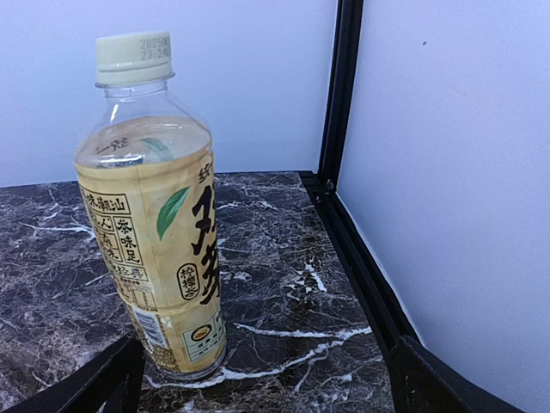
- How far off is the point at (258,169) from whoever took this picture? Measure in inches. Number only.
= 19.7
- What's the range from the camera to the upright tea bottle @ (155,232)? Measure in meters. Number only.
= 0.111
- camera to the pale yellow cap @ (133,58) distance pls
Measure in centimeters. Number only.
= 8.8
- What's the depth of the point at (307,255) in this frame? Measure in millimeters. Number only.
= 308
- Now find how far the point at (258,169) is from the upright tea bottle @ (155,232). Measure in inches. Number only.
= 15.7
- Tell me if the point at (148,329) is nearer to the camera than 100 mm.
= Nope
